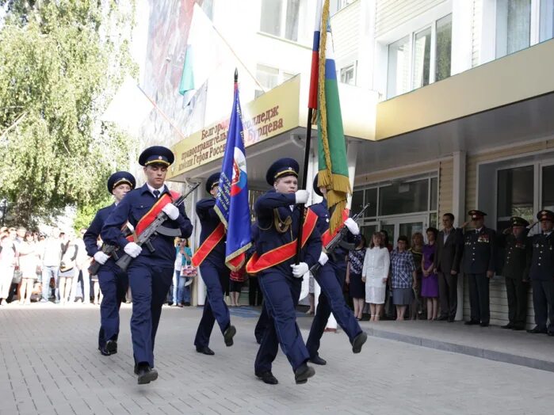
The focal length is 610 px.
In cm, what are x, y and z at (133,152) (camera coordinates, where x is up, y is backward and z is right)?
(198, -2192, -516)

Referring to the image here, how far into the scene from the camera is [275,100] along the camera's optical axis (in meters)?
9.76

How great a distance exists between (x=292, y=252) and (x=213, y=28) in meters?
9.07

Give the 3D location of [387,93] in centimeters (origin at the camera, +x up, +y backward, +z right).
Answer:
(271, -1441, 264)

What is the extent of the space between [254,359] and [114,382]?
6.26 feet

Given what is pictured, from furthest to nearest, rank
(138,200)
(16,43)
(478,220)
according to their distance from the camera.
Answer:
(16,43) → (478,220) → (138,200)

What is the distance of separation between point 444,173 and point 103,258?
7.83 meters

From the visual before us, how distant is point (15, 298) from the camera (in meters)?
15.6

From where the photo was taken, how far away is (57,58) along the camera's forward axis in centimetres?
1908

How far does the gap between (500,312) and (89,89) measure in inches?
586

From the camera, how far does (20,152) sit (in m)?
18.6

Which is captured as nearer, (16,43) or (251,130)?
(251,130)

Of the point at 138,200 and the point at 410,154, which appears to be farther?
the point at 410,154

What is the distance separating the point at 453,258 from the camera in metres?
10.9

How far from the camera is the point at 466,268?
1058cm

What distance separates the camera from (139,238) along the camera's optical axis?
5.41 metres

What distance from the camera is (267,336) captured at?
206 inches

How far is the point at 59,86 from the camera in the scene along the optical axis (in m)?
19.1

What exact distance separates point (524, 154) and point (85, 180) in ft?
46.8

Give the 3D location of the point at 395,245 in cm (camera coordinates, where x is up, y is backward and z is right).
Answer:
(-87, -1400, 273)

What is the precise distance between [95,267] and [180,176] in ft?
28.3

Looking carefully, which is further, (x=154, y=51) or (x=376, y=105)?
(x=154, y=51)

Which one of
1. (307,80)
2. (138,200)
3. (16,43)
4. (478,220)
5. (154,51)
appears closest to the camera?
(138,200)
